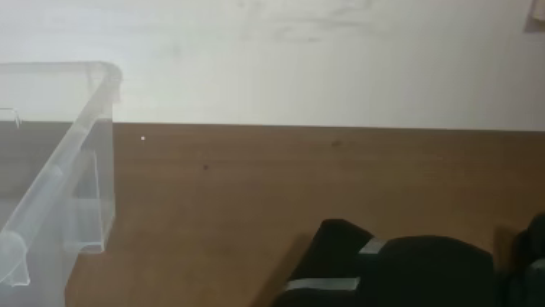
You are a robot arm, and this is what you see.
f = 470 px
farther from lens, pixel (535, 180) or pixel (346, 212)	pixel (535, 180)
3D distance between pixel (346, 212) and pixel (271, 49)	23.4 centimeters
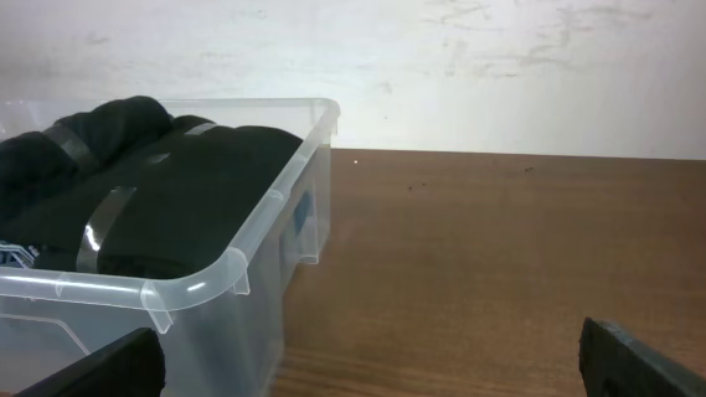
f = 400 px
farther from lens, pixel (479, 149) or pixel (257, 153)	pixel (479, 149)
3D distance between pixel (257, 153) and pixel (479, 149)	39.6 centimeters
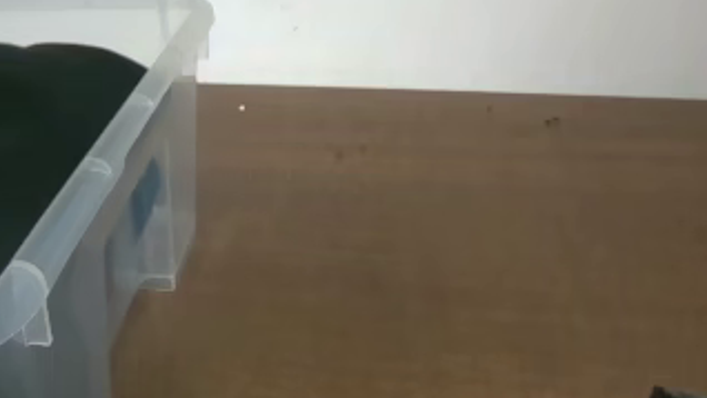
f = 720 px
farther from lens, pixel (207, 23) or pixel (581, 92)	pixel (581, 92)
3D distance between pixel (581, 92) and pixel (25, 176)	48.6 centimeters
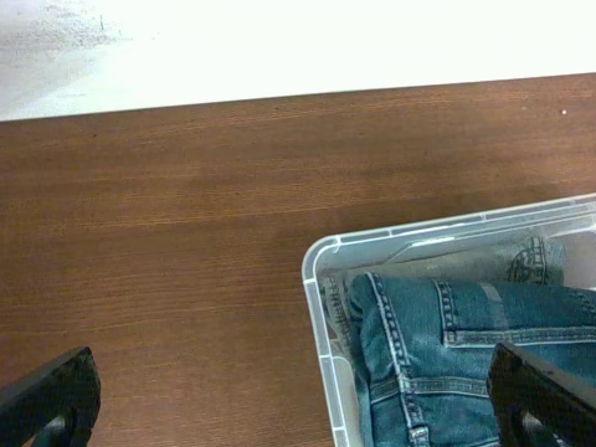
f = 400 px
farther from lens, pixel (211, 349) or pixel (396, 414)	pixel (211, 349)
3D distance between pixel (396, 414) and pixel (181, 68)	38.6 centimeters
